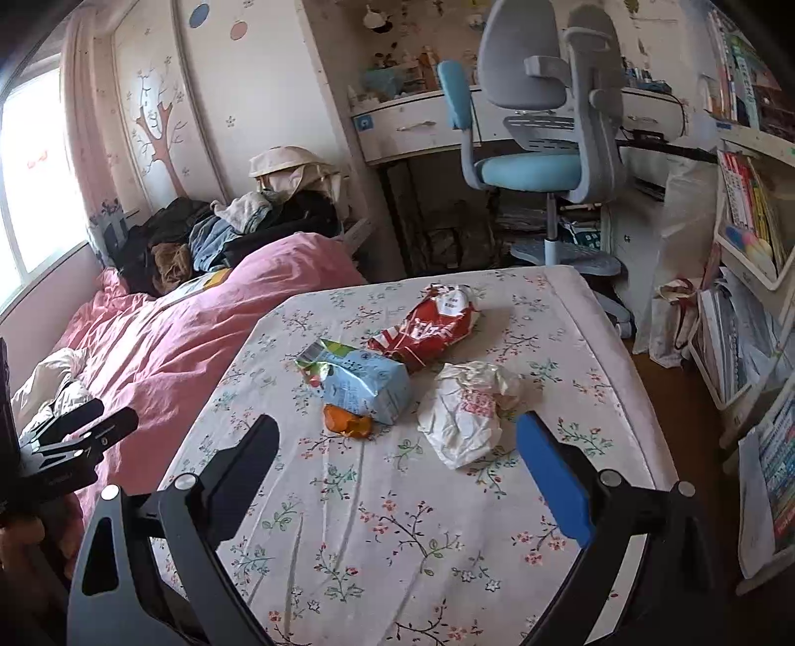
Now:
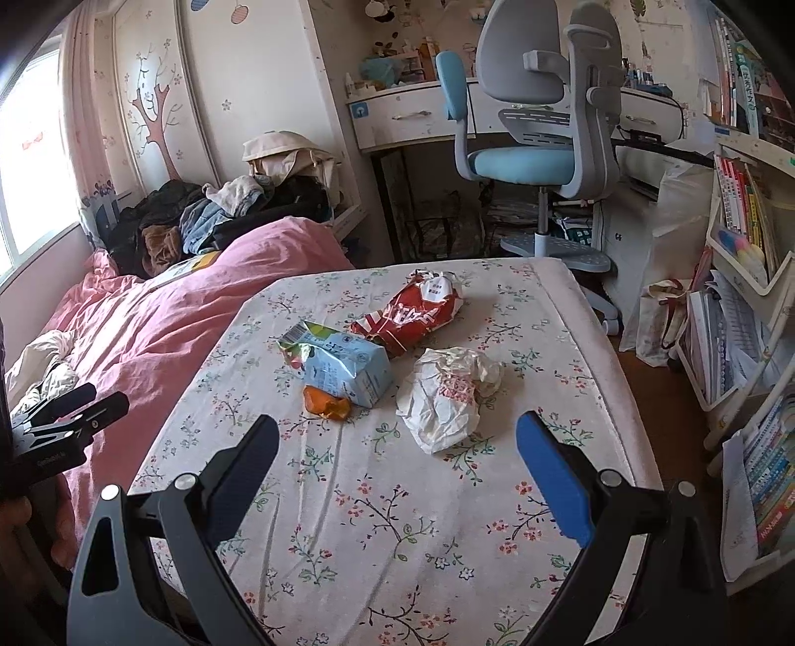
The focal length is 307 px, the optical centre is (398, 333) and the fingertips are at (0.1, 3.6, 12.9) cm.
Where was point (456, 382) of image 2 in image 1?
[477, 396]
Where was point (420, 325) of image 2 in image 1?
[438, 340]
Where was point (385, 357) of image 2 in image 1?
[405, 374]
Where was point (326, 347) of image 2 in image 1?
[345, 365]
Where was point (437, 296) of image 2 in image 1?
[454, 310]
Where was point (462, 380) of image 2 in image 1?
[483, 395]
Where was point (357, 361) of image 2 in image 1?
[377, 379]
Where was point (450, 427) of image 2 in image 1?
[473, 441]
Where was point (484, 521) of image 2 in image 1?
[509, 533]
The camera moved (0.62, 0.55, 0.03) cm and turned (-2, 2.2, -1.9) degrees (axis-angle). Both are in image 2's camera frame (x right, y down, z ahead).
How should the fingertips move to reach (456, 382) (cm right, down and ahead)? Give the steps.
Match in image 1: (477, 396)
Lens distortion: small
Corrected for the turn = (477, 396) rotated by (2, -2.2, 1.9) degrees = (462, 387)
Disparity in x = 462 - 456 = 6 px, too small to triangulate
Depth by eye ≈ 23.5 cm
Right of the camera = (x - centre x) × depth / focal length = (456 - 398) × 23.5 / 307 = 4.4 cm
Down from the camera = (y - centre y) × depth / focal length = (382 - 333) × 23.5 / 307 = 3.8 cm
From the fingertips = (right, down, depth) - fingertips = (4.4, 3.8, 23.5) - (0.1, 3.6, 12.9) = (4.3, 0.2, 10.6) cm
Between the fingers? no
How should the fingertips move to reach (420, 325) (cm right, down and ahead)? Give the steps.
Match in image 1: (438, 340)
Lens distortion: small
Corrected for the turn = (438, 340) rotated by (2, -2.2, 1.9) degrees = (426, 330)
Disparity in x = 426 - 420 = 6 px, too small to triangulate
Depth by eye ≈ 30.8 cm
Right of the camera = (x - centre x) × depth / focal length = (420 - 398) × 30.8 / 307 = 2.2 cm
Down from the camera = (y - centre y) × depth / focal length = (325 - 333) × 30.8 / 307 = -0.8 cm
From the fingertips = (right, down, depth) - fingertips = (2.2, -0.8, 30.8) - (0.1, 3.6, 12.9) = (2.1, -4.4, 17.9) cm
Between the fingers? no
